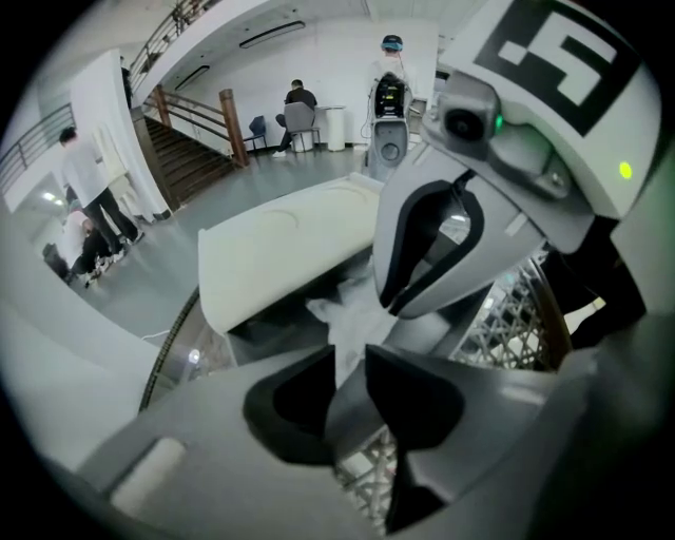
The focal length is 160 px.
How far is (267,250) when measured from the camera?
0.14 metres

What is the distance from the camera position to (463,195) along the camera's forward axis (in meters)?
0.09

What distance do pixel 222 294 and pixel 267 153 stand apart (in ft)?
12.38

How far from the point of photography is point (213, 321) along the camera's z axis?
92 millimetres

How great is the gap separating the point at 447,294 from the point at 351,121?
373.0 cm

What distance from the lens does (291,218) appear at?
6.70 inches

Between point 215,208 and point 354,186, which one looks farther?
point 215,208

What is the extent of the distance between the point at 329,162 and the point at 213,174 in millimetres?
1661

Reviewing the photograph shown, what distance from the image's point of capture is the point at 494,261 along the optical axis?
0.08 m

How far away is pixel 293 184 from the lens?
147.7 centimetres

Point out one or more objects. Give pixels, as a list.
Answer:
- box (259, 331)
- staircase (178, 158)

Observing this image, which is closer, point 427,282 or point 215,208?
point 427,282

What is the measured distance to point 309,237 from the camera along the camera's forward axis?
0.15m

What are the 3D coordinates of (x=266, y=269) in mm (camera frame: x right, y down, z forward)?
(-67, 0, 125)

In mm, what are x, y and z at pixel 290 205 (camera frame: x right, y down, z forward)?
(-71, -82, 188)

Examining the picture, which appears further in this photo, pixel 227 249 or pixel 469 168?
pixel 227 249

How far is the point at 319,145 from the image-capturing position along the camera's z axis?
109.84 inches

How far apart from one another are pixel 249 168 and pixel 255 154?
3.920 ft
